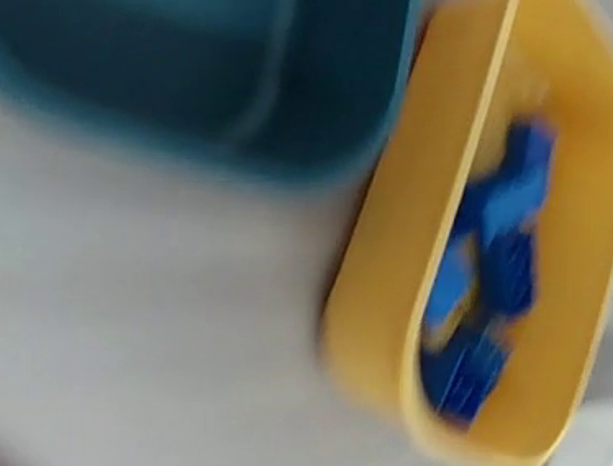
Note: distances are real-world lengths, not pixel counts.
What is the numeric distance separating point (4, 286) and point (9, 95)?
88 mm

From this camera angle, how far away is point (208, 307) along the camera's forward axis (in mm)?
274

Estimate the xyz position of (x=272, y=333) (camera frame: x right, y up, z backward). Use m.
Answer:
(-0.014, -0.043, -0.296)

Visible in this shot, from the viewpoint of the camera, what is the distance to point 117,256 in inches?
9.68

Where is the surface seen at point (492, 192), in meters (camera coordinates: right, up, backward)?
(0.095, 0.021, -0.343)

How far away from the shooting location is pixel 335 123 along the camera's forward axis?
25.1 centimetres

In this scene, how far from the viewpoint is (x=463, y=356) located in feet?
1.133

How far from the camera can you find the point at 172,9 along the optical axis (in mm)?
252

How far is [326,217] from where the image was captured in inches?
12.34

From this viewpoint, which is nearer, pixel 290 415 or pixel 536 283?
pixel 290 415

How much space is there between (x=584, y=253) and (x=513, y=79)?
111 mm

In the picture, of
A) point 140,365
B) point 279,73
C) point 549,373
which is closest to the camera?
point 140,365

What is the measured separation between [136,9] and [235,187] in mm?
82

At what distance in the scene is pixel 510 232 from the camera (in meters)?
0.361

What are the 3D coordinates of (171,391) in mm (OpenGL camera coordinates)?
(-53, -62, -264)

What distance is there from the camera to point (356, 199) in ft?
1.070

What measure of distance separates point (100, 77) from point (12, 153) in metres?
0.042

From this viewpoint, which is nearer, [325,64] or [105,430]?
[105,430]

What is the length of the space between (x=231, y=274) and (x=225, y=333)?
2.4 centimetres

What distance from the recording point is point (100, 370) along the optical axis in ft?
0.796

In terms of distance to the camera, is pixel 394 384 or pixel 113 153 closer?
pixel 113 153

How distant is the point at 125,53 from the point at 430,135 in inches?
5.37

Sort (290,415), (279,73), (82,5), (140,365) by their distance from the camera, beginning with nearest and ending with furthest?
(82,5), (140,365), (279,73), (290,415)
